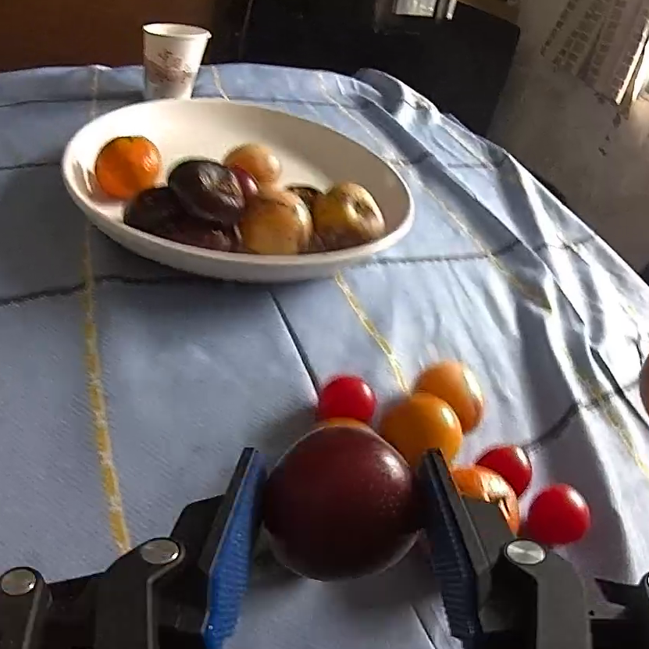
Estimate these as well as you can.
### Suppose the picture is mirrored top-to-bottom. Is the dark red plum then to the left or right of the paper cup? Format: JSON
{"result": "right"}

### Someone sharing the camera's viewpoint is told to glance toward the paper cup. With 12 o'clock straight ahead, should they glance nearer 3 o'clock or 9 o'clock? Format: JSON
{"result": "9 o'clock"}

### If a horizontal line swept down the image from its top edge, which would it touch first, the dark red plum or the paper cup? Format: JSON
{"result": "the paper cup"}

